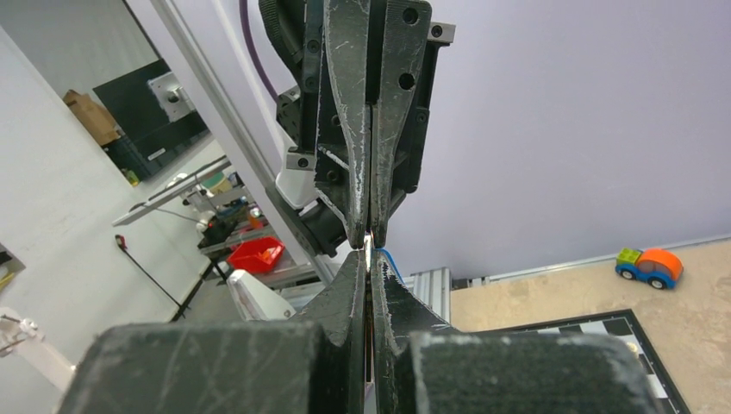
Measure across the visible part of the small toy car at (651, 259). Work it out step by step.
True size: about 6.5 cm
Opposite edges: (644, 281), (655, 248)
Apparent size = sqrt((655 - 644)^2 + (281 - 248)^2) = 35 px
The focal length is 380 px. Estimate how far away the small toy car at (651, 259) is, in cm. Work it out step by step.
Depth = focal length * true size / apparent size = 380 * 6.5 / 35 = 70.6 cm
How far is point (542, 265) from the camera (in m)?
0.876
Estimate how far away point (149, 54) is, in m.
3.286
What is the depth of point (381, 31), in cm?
17.7
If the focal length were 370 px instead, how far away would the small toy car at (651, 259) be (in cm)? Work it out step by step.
Depth = focal length * true size / apparent size = 370 * 6.5 / 35 = 68.7 cm
